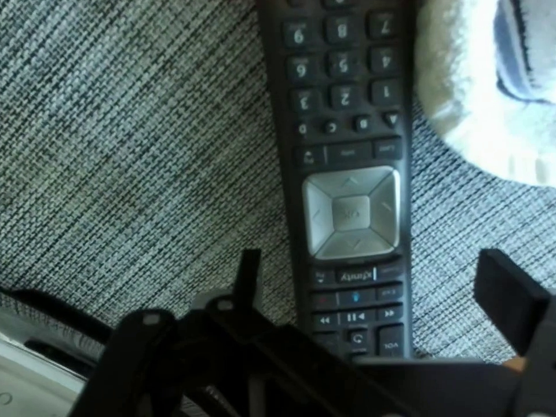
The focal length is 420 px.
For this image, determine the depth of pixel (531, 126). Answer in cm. ~15 centimetres
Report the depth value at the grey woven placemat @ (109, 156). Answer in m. ~0.17 metres
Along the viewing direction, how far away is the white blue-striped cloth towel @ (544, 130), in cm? ~15 centimetres
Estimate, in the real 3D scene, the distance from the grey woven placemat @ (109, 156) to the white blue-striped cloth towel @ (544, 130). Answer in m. ~0.16 metres
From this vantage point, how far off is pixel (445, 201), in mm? ~181 millimetres
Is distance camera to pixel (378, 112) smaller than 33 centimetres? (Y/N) Y
